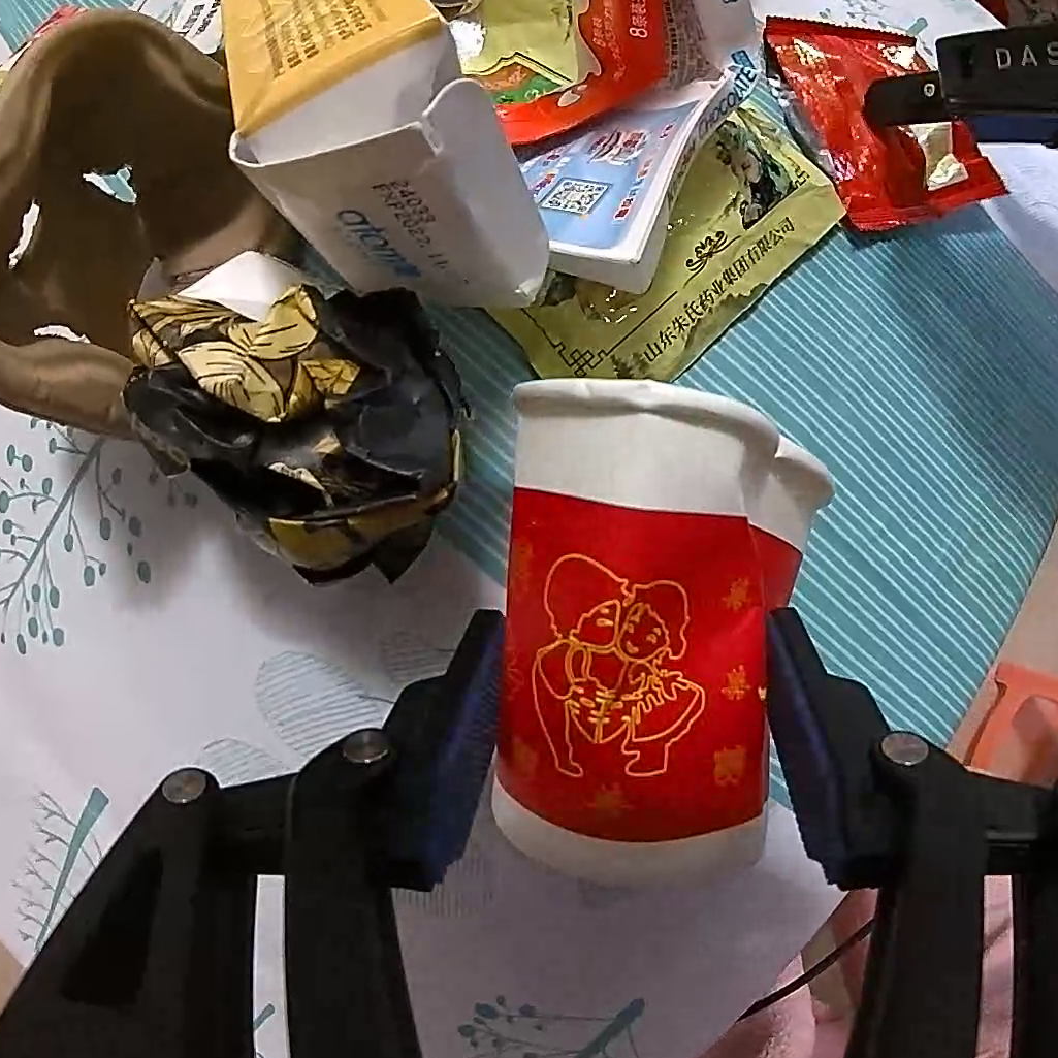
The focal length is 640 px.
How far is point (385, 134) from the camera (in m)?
0.07
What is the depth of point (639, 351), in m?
0.16
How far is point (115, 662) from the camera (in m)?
0.12
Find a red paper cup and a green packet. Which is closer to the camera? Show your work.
Red paper cup: at (631, 740), depth ≈ 8.9 cm
Green packet: at (751, 204), depth ≈ 16.7 cm
Comparison: 8.9 < 16.7
Answer: red paper cup
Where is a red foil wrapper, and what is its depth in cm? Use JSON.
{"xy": [877, 166], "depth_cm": 19.3}
